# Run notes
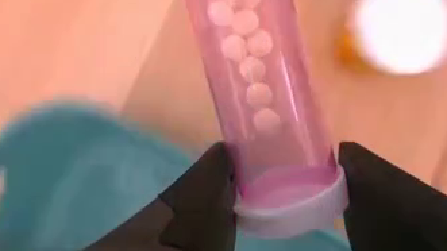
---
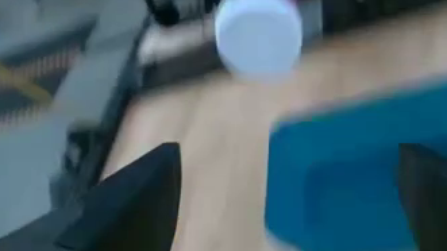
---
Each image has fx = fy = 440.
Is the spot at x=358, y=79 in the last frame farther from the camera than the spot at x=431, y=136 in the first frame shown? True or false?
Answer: true
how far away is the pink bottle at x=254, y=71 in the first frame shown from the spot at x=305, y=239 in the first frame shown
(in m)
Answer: 0.186
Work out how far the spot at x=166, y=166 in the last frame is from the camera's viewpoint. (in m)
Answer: 0.095
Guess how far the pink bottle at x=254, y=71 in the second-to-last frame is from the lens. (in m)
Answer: 0.096
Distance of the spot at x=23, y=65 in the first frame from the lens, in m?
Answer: 0.260
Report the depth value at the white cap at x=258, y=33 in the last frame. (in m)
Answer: 0.128
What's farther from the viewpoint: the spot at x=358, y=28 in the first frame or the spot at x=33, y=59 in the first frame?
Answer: spot at x=33, y=59 in the first frame
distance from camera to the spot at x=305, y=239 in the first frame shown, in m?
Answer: 0.260
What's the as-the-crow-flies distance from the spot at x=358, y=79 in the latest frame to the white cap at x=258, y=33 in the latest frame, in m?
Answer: 0.395
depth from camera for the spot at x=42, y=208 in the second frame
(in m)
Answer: 2.127
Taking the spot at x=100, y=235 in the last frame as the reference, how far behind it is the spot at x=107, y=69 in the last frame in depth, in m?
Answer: 2.676
